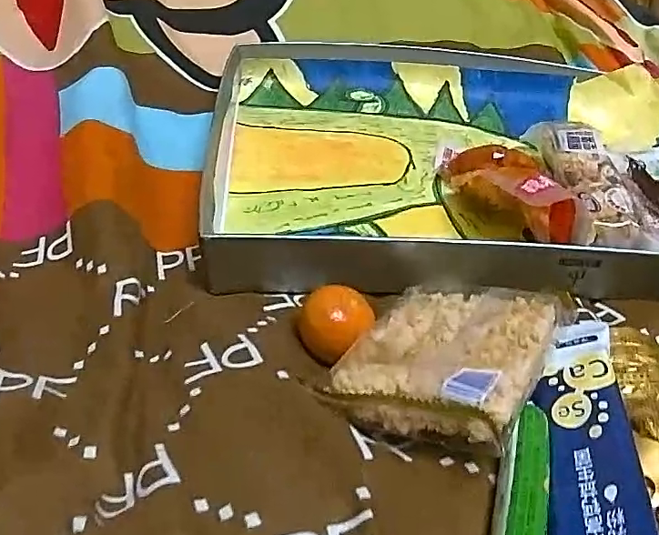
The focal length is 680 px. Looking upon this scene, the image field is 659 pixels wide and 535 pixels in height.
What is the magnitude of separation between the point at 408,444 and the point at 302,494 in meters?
0.051

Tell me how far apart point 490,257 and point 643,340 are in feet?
0.266

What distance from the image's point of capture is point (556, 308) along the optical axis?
0.277m

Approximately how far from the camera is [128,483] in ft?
0.644

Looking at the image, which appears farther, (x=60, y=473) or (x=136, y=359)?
(x=136, y=359)

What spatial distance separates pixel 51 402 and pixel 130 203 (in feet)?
0.469

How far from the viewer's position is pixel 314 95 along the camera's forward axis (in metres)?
0.496

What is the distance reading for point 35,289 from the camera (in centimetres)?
29.1

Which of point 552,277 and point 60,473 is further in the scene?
point 552,277

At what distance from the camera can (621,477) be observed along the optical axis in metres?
0.210

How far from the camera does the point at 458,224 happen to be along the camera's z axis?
37.6 centimetres

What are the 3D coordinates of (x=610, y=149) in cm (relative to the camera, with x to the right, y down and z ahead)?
(21.3, -9.5, 47.7)

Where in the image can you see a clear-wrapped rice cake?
(444,370)

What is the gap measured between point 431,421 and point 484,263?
0.109m

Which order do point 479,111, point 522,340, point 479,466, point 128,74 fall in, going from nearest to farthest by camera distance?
point 479,466
point 522,340
point 128,74
point 479,111

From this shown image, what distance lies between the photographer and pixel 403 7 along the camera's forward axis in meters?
0.552

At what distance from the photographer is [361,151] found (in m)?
0.434

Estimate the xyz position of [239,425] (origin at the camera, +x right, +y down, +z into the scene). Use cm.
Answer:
(-3.0, 5.3, 22.0)
